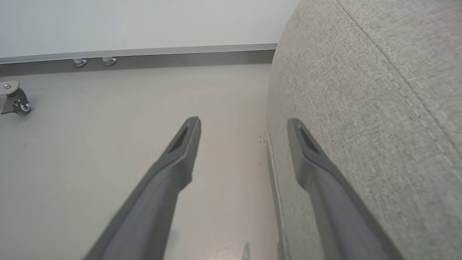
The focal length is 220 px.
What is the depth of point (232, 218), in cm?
39.2
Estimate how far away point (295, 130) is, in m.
0.10
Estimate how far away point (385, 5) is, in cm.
15.3
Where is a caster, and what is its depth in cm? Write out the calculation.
Location: (17, 105)
Edges: (16, 113), (17, 88)
Size in the image = √((17 - 16)² + (113 - 88)²) = 25 px
Actual size ≈ 6.3 cm
Distance = focal length × actual size / size in the image = 220 × 6.3 / 25 = 55.4 cm
